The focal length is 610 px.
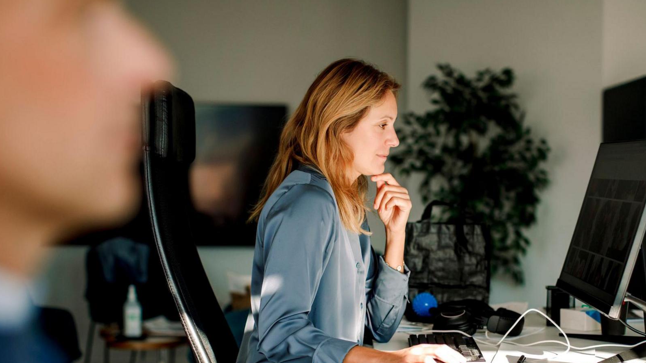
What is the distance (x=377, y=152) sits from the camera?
1.47 metres

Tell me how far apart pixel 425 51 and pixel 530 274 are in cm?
148

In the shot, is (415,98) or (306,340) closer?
(306,340)

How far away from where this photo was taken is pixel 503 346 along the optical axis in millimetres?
1431

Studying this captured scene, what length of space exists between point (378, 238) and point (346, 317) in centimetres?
277

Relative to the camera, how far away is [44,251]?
13.1 feet

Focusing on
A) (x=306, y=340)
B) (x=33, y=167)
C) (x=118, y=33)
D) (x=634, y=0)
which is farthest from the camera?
(x=118, y=33)

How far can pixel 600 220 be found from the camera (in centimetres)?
128

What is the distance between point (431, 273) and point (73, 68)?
2920mm

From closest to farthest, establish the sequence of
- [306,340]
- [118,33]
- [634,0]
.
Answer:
1. [306,340]
2. [634,0]
3. [118,33]

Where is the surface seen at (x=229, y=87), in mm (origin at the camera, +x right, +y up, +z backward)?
(-623, 631, -4136)

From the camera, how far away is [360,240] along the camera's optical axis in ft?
5.14

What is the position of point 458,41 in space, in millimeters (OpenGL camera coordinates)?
(821, 851, -3718)

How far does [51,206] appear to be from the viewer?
3.95m

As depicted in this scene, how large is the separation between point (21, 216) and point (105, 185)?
96.8 inches

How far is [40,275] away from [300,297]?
131 inches

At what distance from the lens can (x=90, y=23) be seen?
3.84 meters

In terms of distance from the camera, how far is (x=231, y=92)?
13.6ft

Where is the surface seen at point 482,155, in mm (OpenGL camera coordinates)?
(883, 144, -3379)

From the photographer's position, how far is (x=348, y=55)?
4.13 metres

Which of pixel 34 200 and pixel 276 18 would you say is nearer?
pixel 34 200

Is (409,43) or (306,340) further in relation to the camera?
(409,43)

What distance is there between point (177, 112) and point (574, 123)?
2767 millimetres
